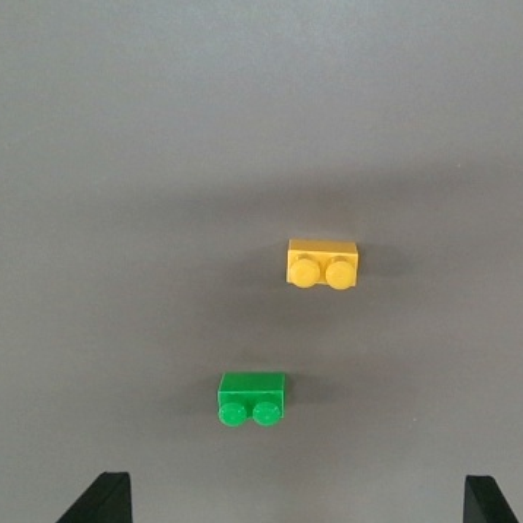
With respect to the gripper tips, the lateral displacement of the green two-stud brick is 7.0 centimeters to the left.
The forward distance from the fingertips along the approach axis to the green two-stud brick is 37.5 centimeters.
